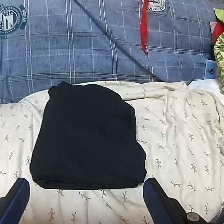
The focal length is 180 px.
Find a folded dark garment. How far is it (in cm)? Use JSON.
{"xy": [88, 141], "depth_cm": 37.8}
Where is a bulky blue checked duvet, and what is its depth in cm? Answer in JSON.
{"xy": [44, 57], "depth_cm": 60.4}
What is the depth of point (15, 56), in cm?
58.5
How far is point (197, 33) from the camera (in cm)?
61.2
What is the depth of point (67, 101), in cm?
48.0
